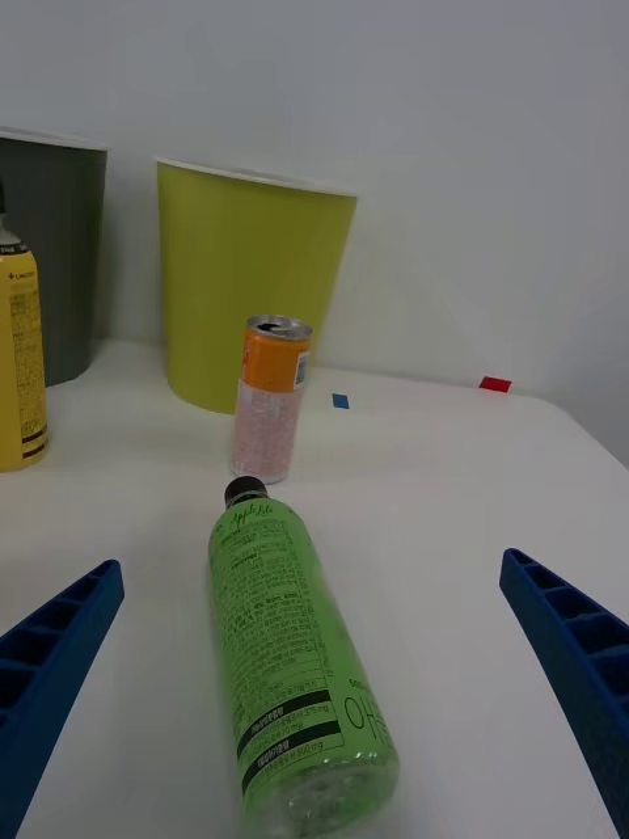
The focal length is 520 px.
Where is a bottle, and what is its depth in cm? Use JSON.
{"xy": [292, 643], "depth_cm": 22.7}
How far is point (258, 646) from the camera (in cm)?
23.0
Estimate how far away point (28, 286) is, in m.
0.347
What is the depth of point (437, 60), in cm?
54.2
